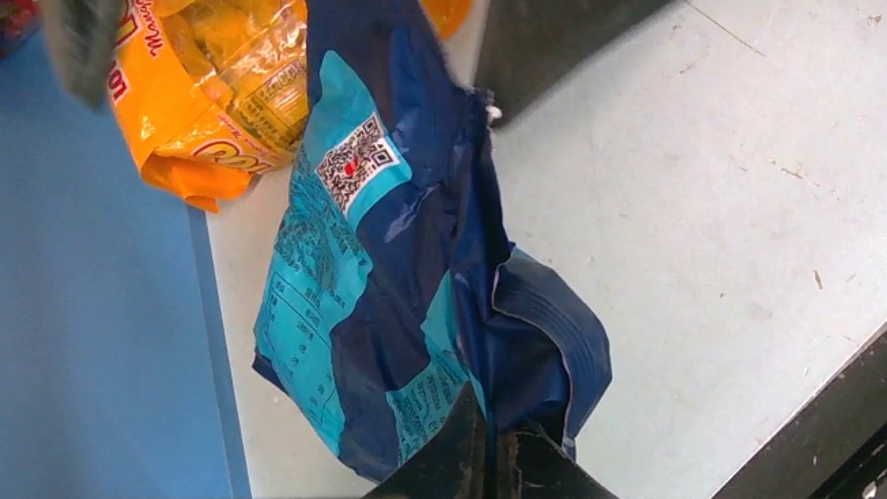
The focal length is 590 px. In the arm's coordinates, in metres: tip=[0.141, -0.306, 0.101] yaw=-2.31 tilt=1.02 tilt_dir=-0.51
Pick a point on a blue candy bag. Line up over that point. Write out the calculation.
Blue candy bag: at (411, 312)
Where the gripper would land: (575, 392)
Error right in the image ≈ -0.022 m
Error up in the image ≈ 0.023 m
Image right, in the arm's axes = (cos(yaw), sin(yaw)) = (cos(-2.31), sin(-2.31)) = (-0.674, -0.739)
Image up, in the arm's axes = (-sin(yaw), cos(yaw)) = (0.739, -0.674)
Move = error right × image right + error up × image up = -0.022 × (-0.674, -0.739) + 0.023 × (0.739, -0.674) = (0.032, 0.001) m
New position = tip + move = (0.141, -0.306) + (0.032, 0.001) = (0.173, -0.305) m
Distance to move = √(0.032² + 0.001²) = 0.032 m
Lined up already (within 0.02 m)? 0.032 ≥ 0.02, so no
